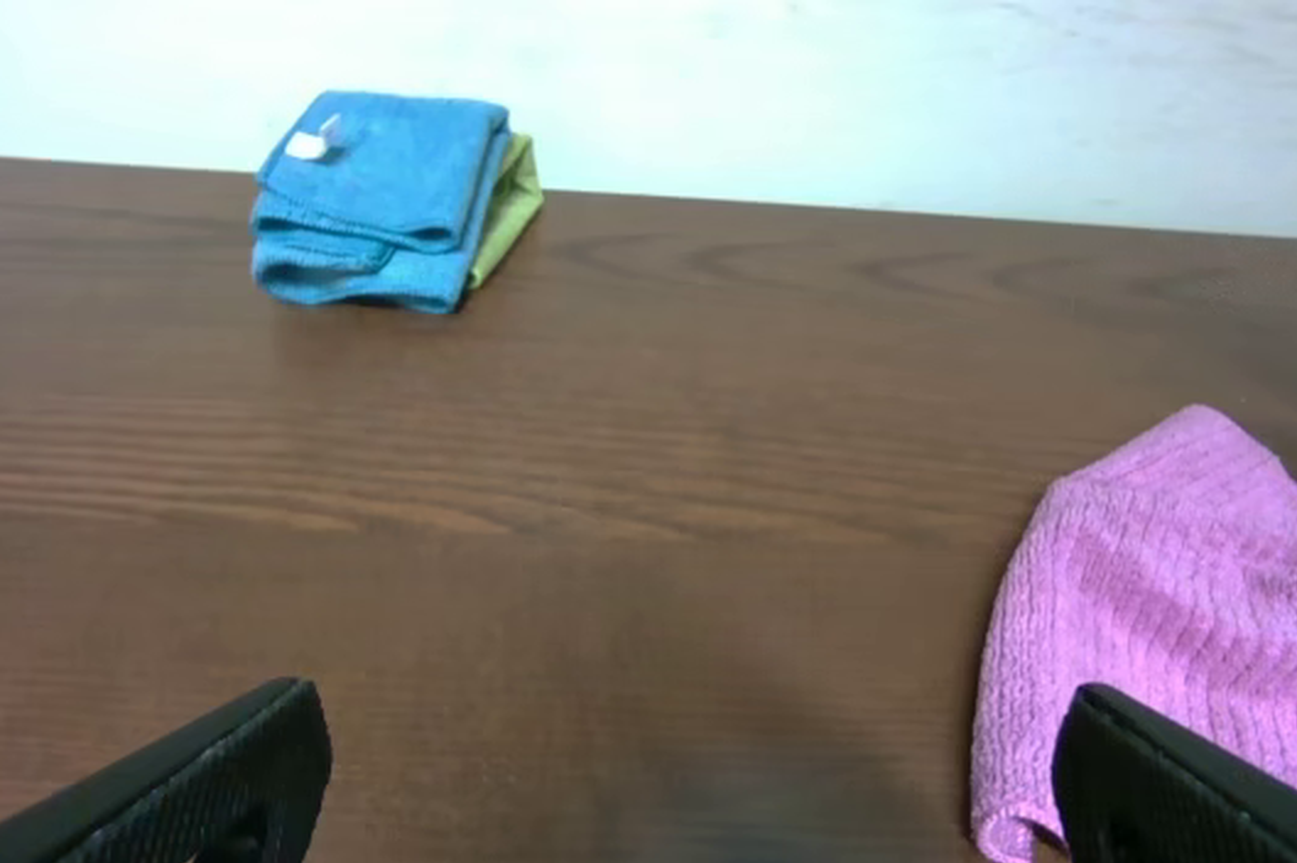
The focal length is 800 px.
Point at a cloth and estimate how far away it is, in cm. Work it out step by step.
Location: (371, 212)
Endpoints: (262, 193), (485, 209)
Size in pixels = √((485 - 262)² + (209 - 193)²) = 224 px
True size ≈ 11.7 cm
Distance = focal length × true size / size in pixels = 800 × 11.7 / 224 = 41.8 cm
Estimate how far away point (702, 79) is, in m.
0.573
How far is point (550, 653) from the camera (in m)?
0.284
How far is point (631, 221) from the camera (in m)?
0.568
